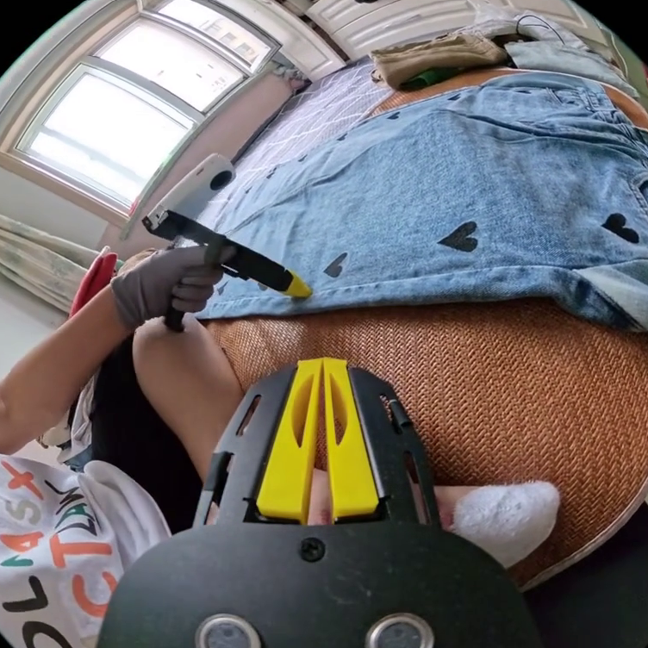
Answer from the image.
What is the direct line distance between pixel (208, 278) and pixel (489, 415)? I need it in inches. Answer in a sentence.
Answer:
It comes to 12.3 in.
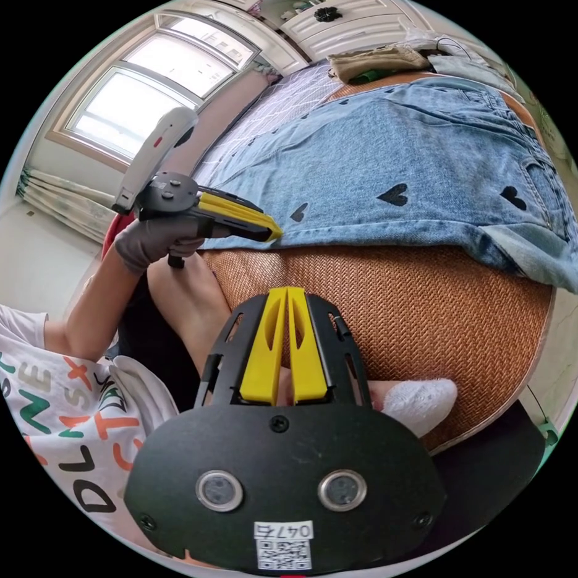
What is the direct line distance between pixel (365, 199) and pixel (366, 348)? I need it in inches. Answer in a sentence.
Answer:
It comes to 7.2 in.
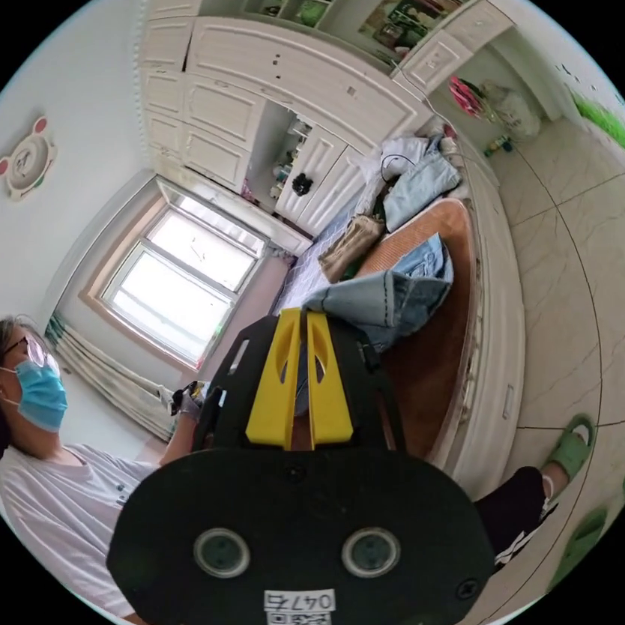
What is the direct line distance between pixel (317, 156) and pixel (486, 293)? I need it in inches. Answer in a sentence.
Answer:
It comes to 58.9 in.
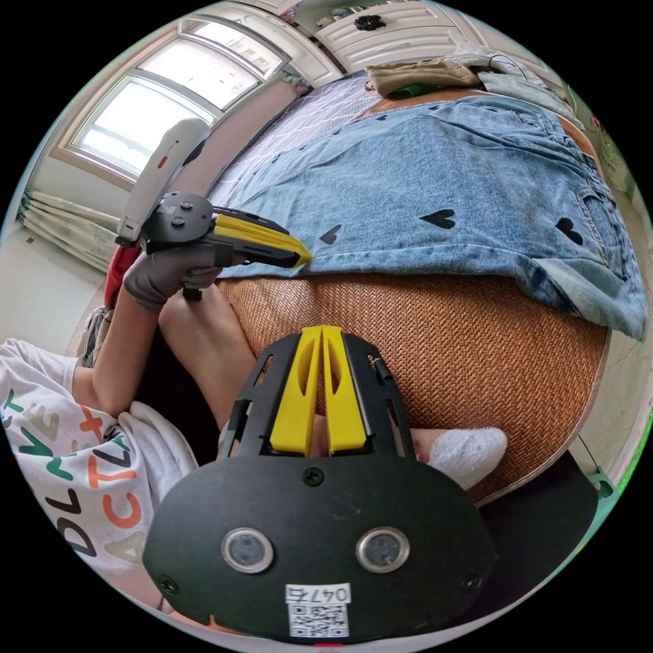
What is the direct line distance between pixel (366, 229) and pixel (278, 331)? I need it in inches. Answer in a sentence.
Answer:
It comes to 7.4 in.
